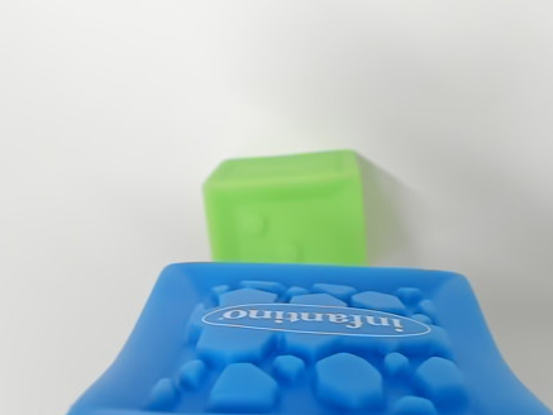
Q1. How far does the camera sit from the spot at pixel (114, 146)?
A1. The spot at pixel (114, 146) sits about 273 millimetres away.

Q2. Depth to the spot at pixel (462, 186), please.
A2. Roughly 269 millimetres from the viewpoint.

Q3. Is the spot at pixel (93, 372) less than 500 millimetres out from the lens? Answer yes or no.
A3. yes

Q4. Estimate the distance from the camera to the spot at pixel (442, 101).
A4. Around 262 millimetres.

